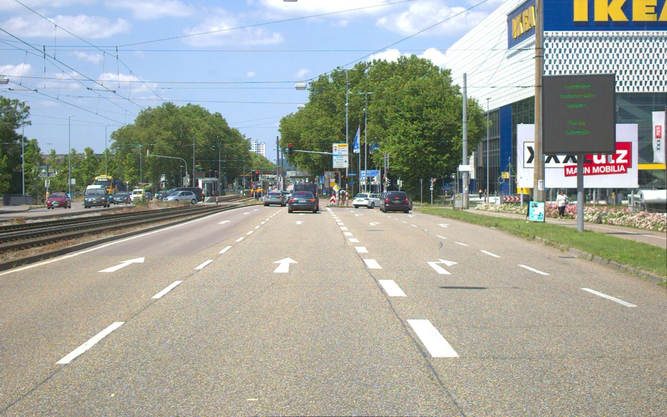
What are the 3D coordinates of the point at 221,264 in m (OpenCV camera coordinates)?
(-2.16, 1.17, 23.34)

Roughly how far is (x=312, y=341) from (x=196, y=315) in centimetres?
268

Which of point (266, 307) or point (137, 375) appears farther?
point (266, 307)

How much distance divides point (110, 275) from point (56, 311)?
5.75 metres

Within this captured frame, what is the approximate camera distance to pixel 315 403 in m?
8.25

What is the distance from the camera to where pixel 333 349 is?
1111cm

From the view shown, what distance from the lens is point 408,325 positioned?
12.9 metres

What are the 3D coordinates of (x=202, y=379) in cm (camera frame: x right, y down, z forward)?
(-101, 137, 936)

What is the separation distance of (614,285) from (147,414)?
42.7 ft

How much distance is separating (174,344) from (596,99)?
31135 mm

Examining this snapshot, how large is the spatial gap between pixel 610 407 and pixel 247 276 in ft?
40.6

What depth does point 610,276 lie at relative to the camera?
2147 centimetres

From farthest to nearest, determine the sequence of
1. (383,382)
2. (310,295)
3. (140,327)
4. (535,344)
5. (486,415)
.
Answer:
(310,295)
(140,327)
(535,344)
(383,382)
(486,415)

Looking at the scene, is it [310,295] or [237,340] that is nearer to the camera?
[237,340]

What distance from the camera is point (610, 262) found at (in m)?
25.9

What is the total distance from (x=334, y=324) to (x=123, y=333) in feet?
7.79

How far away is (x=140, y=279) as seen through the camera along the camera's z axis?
63.8 ft

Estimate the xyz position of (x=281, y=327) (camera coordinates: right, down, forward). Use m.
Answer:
(-0.53, 1.31, 12.68)

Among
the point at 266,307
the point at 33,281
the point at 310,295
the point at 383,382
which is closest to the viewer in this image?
the point at 383,382

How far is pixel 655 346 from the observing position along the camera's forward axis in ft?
37.9

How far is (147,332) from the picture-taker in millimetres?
12364

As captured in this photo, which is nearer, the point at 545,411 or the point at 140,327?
the point at 545,411

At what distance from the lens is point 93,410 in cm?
808
